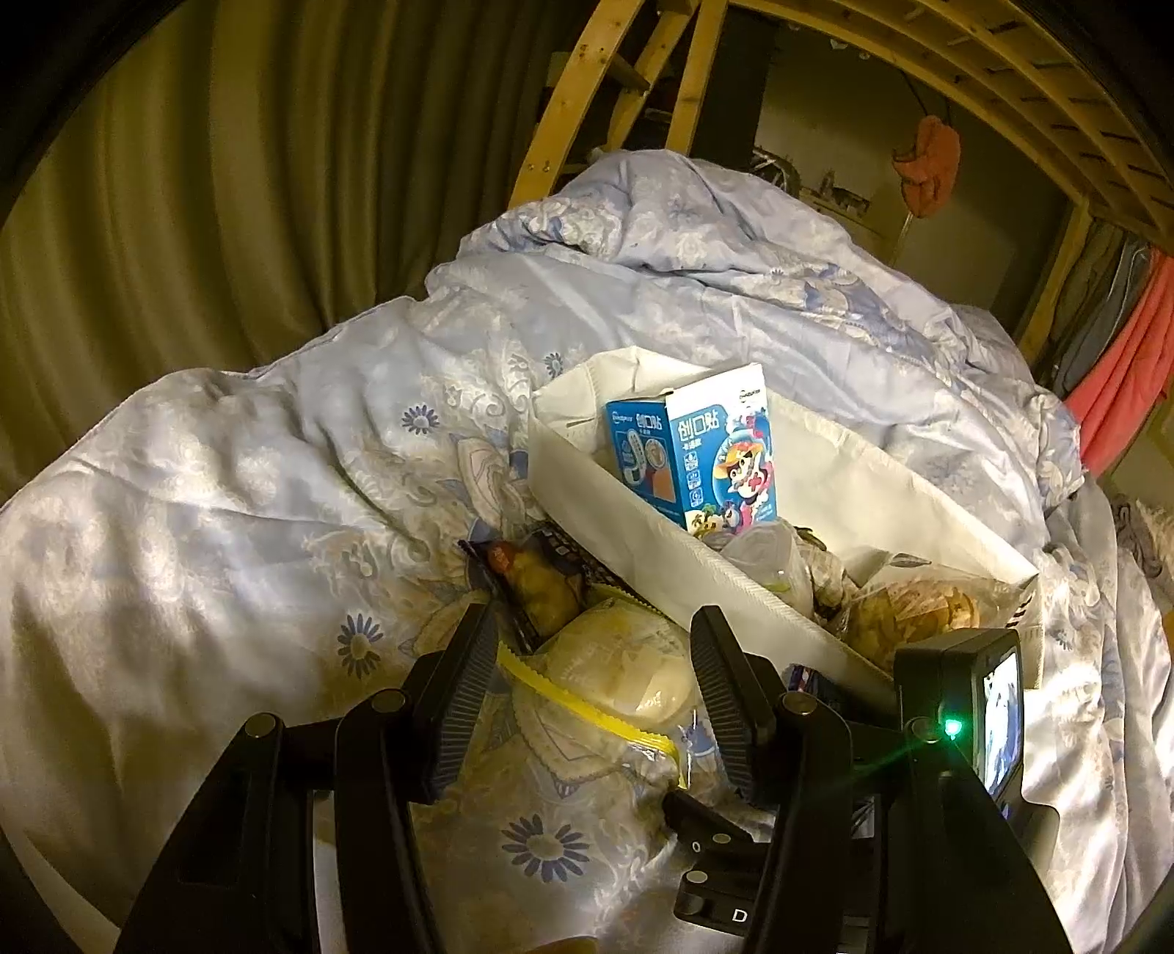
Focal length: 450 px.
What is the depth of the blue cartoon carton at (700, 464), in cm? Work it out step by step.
Actual span ≈ 8.3 cm
Edges: (682, 386), (715, 528)
Span in pixels = sqrt((715 - 682)^2 + (528 - 386)^2) = 146 px
Depth = focal length * actual span / span in pixels = 450 * 8.3 / 146 = 25.6 cm
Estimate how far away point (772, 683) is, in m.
0.09
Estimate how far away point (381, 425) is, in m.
0.26
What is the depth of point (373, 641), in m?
0.18
